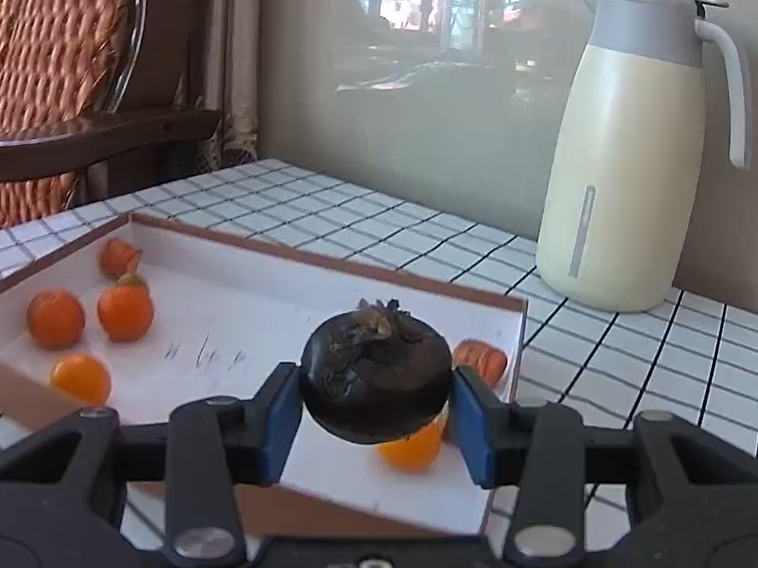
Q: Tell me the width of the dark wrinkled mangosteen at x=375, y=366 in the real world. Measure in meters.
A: 0.035 m
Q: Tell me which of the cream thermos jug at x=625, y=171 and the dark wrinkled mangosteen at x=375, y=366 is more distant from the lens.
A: The cream thermos jug
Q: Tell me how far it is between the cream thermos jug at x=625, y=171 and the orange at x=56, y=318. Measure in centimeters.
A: 43.4 cm
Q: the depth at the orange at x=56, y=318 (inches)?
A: 13.3 in
